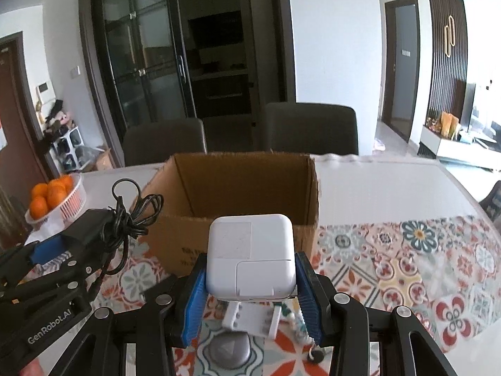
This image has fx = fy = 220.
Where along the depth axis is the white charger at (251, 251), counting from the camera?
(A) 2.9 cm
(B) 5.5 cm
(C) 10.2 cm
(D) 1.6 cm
(C) 10.2 cm
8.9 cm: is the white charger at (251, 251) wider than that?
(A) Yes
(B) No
(B) No
